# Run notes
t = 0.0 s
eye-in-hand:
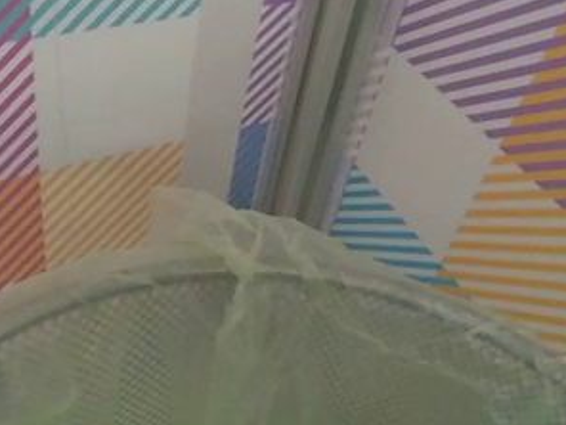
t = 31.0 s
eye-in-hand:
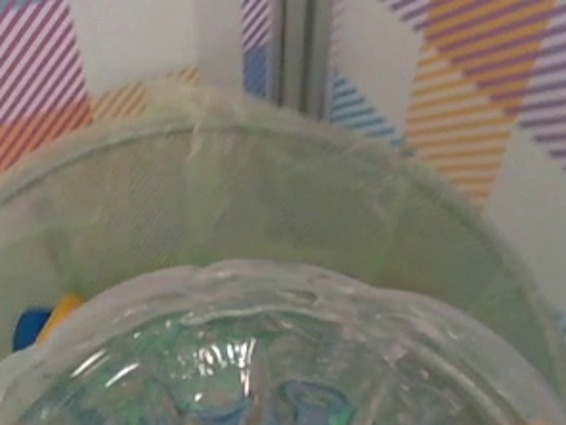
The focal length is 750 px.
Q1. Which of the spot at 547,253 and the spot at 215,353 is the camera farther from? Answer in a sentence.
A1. The spot at 547,253 is farther.

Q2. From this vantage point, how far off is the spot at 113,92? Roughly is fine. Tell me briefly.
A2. Depth: 556 millimeters.

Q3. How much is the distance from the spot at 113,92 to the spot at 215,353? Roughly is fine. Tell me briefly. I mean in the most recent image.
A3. approx 497 millimeters

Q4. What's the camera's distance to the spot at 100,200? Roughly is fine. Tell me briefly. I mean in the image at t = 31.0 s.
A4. About 362 millimeters from the camera.

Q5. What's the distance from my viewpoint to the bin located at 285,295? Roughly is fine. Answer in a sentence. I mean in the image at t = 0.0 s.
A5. I'd estimate 241 millimeters.

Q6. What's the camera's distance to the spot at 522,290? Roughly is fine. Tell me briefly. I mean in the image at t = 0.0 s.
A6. Depth: 379 millimeters.

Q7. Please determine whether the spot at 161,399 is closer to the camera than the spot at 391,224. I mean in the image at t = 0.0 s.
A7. yep

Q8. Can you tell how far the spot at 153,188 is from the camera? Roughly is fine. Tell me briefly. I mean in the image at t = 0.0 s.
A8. 473 millimeters.

